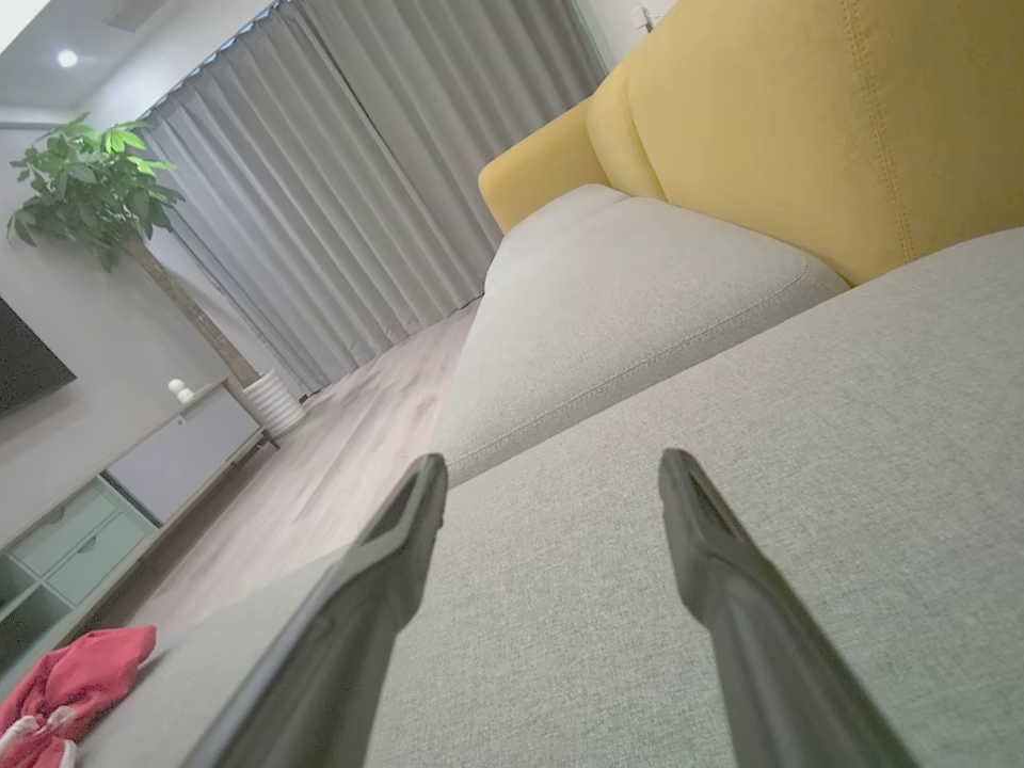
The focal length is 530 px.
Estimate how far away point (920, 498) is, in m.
0.217
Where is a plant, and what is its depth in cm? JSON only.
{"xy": [92, 181], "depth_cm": 264.7}
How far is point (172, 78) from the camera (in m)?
3.152
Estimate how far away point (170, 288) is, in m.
3.110
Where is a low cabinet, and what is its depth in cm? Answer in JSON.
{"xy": [76, 513], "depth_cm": 193.1}
